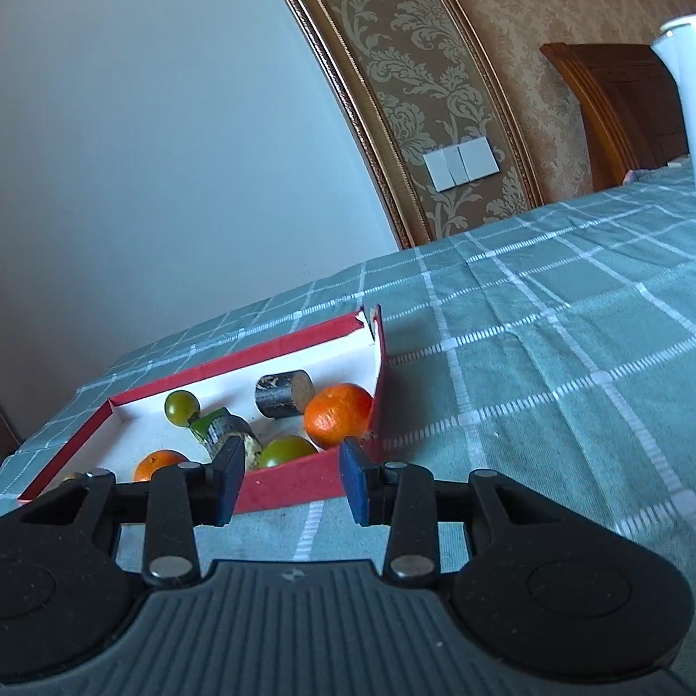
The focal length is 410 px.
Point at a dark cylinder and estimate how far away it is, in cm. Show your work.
Pixel: (284, 394)
Edge pixels: (255, 400), (314, 390)
Size in pixels = sqrt((314 - 255)^2 + (400 - 390)^2) = 60 px
Physical size: about 4.6 cm
Depth = focal length * physical size / size in pixels = 410 * 4.6 / 60 = 31.4 cm
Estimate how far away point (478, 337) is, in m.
0.30
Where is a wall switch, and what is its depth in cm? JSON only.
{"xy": [457, 164], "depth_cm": 80.4}
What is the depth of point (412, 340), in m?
0.35
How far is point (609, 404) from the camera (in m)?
0.17
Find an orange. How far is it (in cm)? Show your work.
Pixel: (339, 416)
Edge pixels: (304, 426), (373, 402)
Size in pixels = sqrt((373 - 304)^2 + (426 - 402)^2) = 73 px
Physical size: about 4.4 cm
Depth = focal length * physical size / size in pixels = 410 * 4.4 / 73 = 24.7 cm
